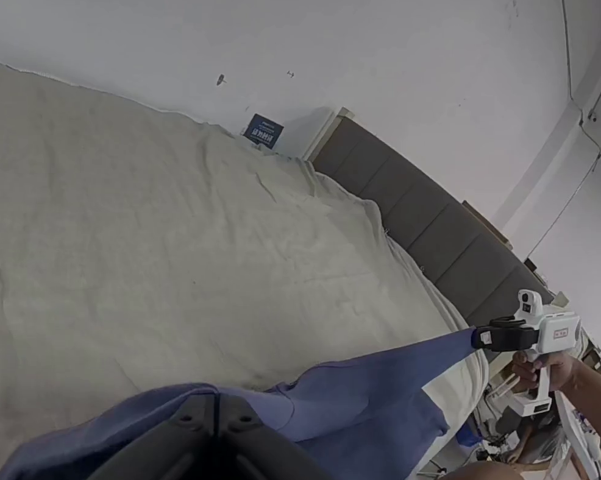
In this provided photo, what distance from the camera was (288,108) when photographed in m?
1.433

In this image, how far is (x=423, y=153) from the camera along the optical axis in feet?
7.604

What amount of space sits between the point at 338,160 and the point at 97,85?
3.289 ft

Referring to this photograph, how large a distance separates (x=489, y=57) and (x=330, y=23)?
1523 millimetres

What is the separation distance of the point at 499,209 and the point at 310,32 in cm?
437.4

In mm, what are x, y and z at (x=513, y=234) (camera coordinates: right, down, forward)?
(3306, -114, 4781)

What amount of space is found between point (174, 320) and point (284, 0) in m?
1.209

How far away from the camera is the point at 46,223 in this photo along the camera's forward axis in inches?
13.19

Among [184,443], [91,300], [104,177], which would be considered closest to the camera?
[184,443]

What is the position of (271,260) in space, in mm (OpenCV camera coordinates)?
(-53, 38, 637)

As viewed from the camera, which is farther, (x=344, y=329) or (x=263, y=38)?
(x=263, y=38)

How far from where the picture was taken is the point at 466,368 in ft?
2.857

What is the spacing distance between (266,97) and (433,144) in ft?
4.826

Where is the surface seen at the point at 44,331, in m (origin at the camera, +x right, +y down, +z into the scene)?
(-0.225, 0.083, 0.242)

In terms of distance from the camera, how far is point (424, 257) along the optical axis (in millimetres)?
1179

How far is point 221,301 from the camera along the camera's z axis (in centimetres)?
45.3

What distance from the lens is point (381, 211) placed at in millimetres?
1316

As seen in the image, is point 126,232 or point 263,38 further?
point 263,38

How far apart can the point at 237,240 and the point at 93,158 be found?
0.979 ft

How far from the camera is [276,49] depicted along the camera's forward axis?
1207 millimetres

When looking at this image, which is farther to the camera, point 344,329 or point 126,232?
point 344,329

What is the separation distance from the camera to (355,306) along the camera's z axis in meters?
0.722

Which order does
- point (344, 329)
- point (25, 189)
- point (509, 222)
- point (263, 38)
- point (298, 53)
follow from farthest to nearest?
1. point (509, 222)
2. point (298, 53)
3. point (263, 38)
4. point (344, 329)
5. point (25, 189)
